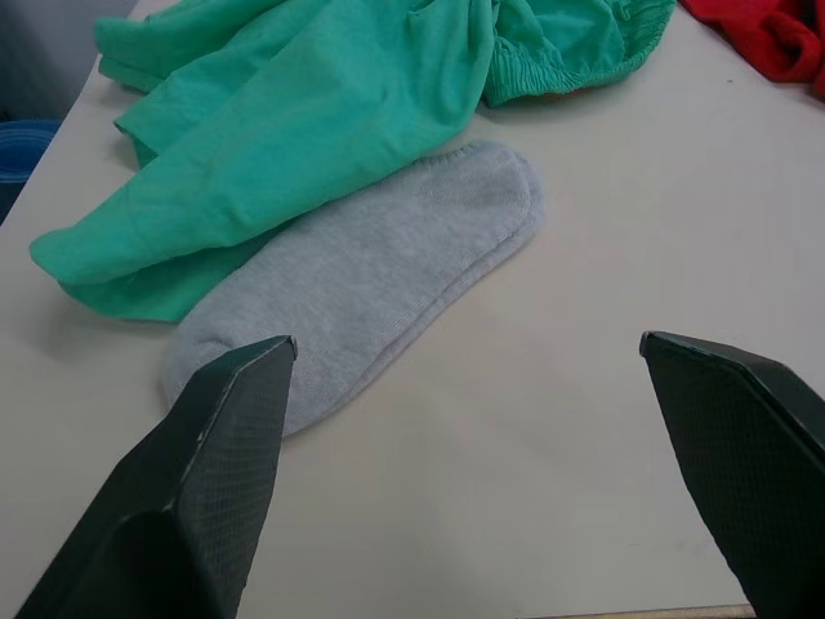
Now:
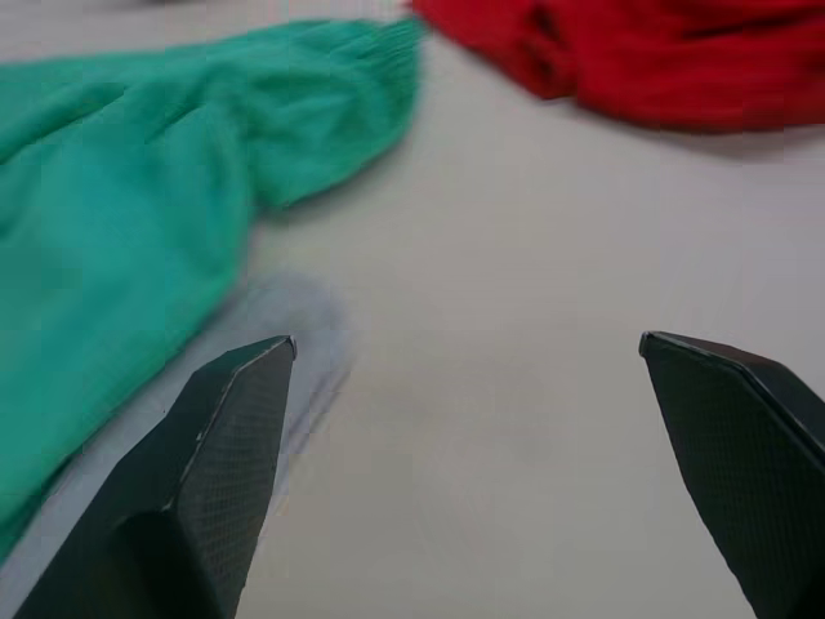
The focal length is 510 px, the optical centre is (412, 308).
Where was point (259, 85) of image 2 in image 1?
out of view
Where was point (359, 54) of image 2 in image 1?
out of view
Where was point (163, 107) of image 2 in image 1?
out of view
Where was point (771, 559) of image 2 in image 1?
on the gripper
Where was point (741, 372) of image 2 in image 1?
on the gripper
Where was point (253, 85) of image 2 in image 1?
out of view
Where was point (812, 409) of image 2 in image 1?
on the gripper
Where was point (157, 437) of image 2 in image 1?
on the gripper
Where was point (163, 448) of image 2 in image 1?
on the gripper
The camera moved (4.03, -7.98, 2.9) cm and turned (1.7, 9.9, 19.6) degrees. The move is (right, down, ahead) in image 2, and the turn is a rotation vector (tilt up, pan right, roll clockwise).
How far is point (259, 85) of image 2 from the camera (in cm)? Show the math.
Same point in image 1: out of view, so can't triangulate
Depth: about 25.3 cm
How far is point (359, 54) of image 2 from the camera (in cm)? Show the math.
Same point in image 1: out of view, so can't triangulate
Depth: about 30.3 cm
